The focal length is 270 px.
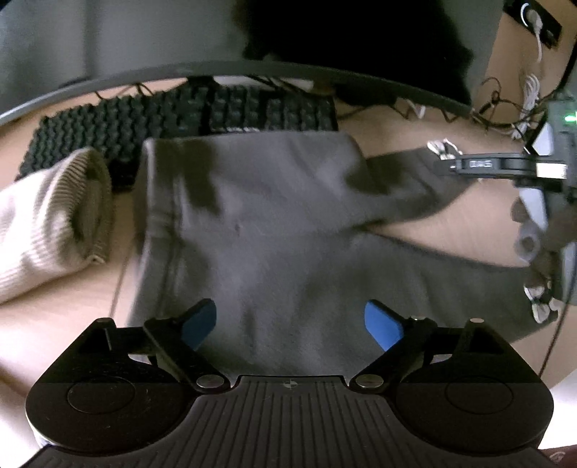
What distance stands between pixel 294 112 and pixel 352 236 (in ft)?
0.504

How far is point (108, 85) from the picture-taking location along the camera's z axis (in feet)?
0.762

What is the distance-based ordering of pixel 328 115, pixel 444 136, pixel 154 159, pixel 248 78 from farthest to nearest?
pixel 444 136 > pixel 248 78 > pixel 328 115 > pixel 154 159

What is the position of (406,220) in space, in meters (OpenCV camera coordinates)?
(0.122, -0.017, 0.262)

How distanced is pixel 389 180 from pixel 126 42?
0.344 metres

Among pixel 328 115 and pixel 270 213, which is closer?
pixel 270 213

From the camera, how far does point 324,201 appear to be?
9.44 inches

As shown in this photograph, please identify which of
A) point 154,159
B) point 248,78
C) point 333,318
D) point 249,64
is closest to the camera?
point 333,318

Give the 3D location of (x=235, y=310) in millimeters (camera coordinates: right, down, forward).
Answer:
(-38, 52, 183)

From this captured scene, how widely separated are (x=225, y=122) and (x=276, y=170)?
0.086 metres

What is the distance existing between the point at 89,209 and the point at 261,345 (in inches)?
7.55

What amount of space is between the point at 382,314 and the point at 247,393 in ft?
0.281

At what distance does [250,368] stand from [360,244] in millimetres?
132

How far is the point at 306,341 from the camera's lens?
0.179 m

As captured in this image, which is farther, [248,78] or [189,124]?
[248,78]

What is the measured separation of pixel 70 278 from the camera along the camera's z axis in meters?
0.187

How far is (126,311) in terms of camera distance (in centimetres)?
18.3

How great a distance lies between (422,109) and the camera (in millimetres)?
393

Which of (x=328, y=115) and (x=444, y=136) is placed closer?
(x=328, y=115)

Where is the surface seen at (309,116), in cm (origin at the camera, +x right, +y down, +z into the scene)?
(2.2, -13.2, 27.6)

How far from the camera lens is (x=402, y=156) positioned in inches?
13.02

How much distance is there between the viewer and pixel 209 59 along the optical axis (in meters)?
0.234

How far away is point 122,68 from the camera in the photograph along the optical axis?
0.221 meters
